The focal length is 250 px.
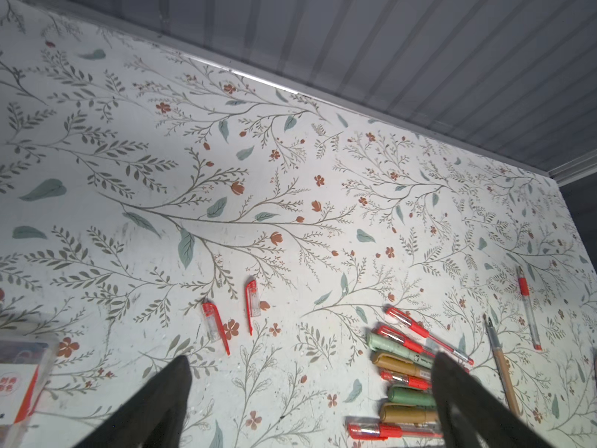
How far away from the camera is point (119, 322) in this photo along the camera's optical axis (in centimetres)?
22.7

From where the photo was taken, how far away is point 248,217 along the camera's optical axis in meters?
0.30

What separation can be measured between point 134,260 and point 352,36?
400mm

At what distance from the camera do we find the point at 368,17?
351mm

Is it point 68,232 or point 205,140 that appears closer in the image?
point 68,232

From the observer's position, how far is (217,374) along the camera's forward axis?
0.24m

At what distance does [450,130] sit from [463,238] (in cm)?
25.4

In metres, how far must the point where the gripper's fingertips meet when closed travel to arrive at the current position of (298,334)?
0.19

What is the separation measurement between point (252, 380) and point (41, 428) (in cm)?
15.3

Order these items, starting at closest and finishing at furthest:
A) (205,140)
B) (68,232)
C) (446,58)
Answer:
(68,232) < (205,140) < (446,58)

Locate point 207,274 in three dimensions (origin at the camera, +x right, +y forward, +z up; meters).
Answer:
(-0.094, 0.265, -0.049)

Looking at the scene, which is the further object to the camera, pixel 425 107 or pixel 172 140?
pixel 425 107

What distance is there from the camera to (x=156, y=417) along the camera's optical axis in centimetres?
7.7

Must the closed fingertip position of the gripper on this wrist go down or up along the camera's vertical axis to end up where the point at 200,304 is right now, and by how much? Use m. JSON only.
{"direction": "down", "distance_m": 0.024}

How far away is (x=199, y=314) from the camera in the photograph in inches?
9.85

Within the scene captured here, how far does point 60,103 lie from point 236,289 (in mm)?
257

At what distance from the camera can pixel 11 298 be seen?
20.9cm

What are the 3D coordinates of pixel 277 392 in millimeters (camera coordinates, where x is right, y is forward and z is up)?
(-21, 250, -157)

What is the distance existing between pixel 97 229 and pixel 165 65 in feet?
0.70

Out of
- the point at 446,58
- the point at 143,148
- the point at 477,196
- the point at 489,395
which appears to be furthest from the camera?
the point at 477,196

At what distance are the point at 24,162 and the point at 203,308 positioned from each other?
8.14 inches

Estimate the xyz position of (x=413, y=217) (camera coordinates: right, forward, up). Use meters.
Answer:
(0.189, 0.403, 0.010)

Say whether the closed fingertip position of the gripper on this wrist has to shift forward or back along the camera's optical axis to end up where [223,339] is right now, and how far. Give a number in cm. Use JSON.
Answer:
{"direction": "forward", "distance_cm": 15.0}

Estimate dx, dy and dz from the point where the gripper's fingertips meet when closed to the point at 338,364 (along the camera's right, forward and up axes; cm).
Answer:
(4.1, 18.5, -9.8)

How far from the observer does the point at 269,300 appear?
27.8cm

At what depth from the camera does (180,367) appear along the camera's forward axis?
90mm

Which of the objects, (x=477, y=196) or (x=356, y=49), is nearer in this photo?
(x=356, y=49)
